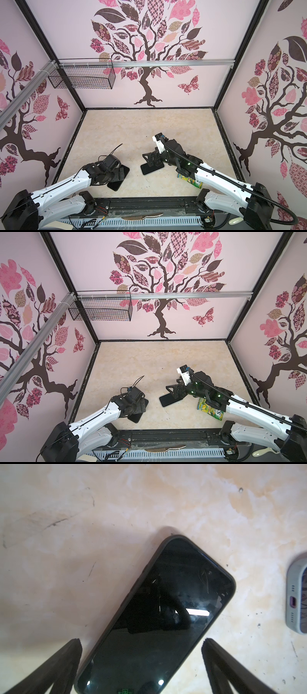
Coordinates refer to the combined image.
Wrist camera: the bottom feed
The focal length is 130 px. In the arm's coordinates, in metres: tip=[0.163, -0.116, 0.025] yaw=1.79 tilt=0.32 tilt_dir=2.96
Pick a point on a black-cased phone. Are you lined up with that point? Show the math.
Black-cased phone: at (163, 613)
Spot straight below the gripper: (137, 634)
Error right in the image ≈ 0.022 m
Error up in the image ≈ 0.018 m
Image right, in the arm's axes = (cos(yaw), sin(yaw)) = (cos(1.79), sin(1.79)) = (-0.217, 0.976)
Image up, in the arm's axes = (-sin(yaw), cos(yaw)) = (-0.976, -0.217)
Move = error right * image right + error up * image up = 0.022 * (-0.217, 0.976) + 0.018 * (-0.976, -0.217) = (-0.022, 0.018) m
New position = tip + move = (0.163, -0.116) + (-0.022, 0.018) = (0.141, -0.098) m
Distance to move = sqrt((-0.022)^2 + 0.018^2) = 0.028 m
Lined up (within 0.02 m)? 0.028 >= 0.02, so no
